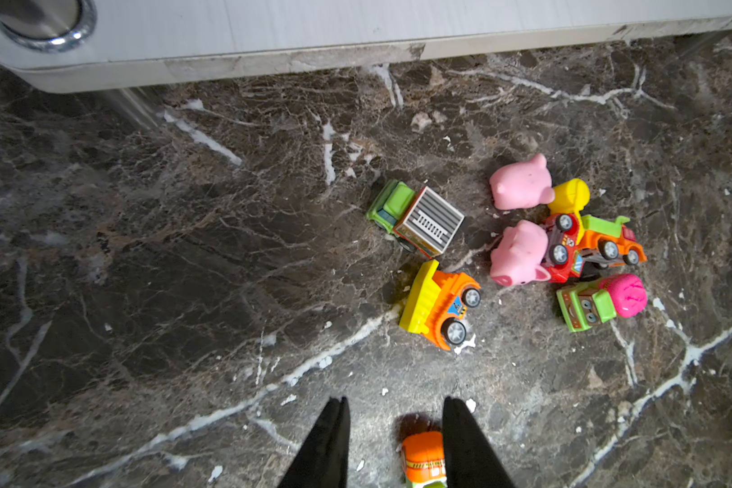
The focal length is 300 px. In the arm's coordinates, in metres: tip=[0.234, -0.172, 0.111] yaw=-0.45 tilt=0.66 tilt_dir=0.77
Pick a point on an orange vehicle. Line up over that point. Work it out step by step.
Orange vehicle: pixel (444, 294)
Where the gripper would land: (355, 350)
Offset right in the image ~ 0.050 m
Offset up in the image ~ 0.033 m
Image right, in the arm's axes = (cos(yaw), sin(yaw)) = (cos(-0.45), sin(-0.45)) = (0.900, -0.435)
Image up, in the arm's axes = (-sin(yaw), cos(yaw)) = (0.435, 0.900)
Move = offset right * image right + offset up * image up = 0.050 * (0.900, -0.435) + 0.033 * (0.435, 0.900) = (0.059, 0.008) m
New position = tip + move = (0.234, -0.172) + (0.059, 0.008) = (0.293, -0.164) m
Distance to move = sqrt(0.059**2 + 0.008**2) = 0.060 m
Lined up to begin with (within 0.02 m)? 0.060 >= 0.02, so no
